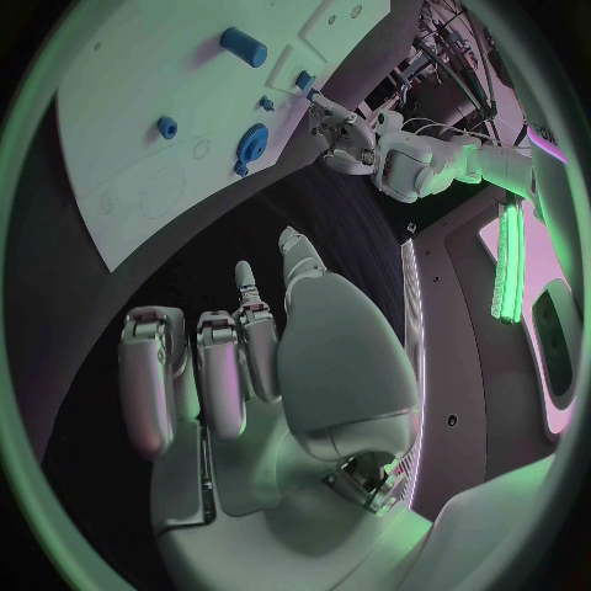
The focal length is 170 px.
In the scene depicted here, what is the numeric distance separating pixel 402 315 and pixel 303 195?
1.514m

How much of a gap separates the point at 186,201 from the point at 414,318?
2.035 m

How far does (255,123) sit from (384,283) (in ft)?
5.641

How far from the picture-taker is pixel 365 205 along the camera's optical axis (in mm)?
1984

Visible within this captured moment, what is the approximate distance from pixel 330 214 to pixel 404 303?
1.350 m

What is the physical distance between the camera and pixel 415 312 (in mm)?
1567

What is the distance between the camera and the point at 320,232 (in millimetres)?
1085

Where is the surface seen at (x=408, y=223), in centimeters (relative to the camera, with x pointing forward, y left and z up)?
(242.0, -207.4, 101.8)

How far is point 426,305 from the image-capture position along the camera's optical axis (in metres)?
1.489

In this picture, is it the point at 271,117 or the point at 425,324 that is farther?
the point at 425,324

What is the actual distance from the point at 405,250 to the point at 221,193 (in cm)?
297.7

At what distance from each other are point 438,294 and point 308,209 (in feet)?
5.408

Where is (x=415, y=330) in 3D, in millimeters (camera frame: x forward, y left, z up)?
(1429, -1290, -294)

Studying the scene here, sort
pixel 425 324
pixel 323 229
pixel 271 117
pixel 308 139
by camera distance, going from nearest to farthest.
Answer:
1. pixel 271 117
2. pixel 308 139
3. pixel 323 229
4. pixel 425 324

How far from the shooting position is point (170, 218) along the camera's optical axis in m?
0.190

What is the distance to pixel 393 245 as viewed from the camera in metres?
2.300

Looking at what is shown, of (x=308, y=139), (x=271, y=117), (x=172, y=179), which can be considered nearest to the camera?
(x=172, y=179)

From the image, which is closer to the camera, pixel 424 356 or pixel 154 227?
pixel 154 227

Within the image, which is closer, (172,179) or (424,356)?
(172,179)

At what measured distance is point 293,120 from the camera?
265 mm

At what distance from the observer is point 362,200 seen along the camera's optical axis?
1987mm

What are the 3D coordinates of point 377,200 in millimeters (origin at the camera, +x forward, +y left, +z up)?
(2451, -1475, 1303)

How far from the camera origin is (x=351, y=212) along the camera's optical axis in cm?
157.8
